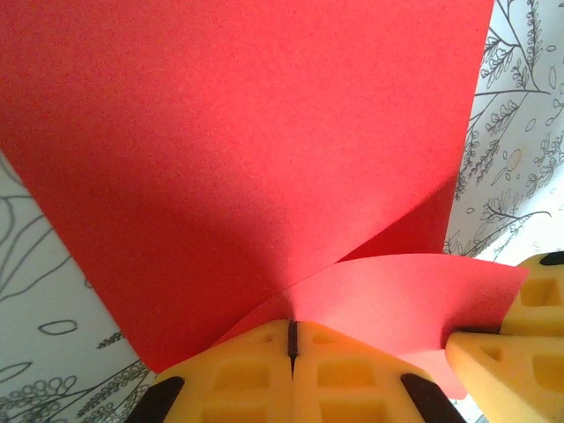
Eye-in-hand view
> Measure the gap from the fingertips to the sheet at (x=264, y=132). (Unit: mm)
57
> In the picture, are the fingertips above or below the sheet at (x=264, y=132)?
below
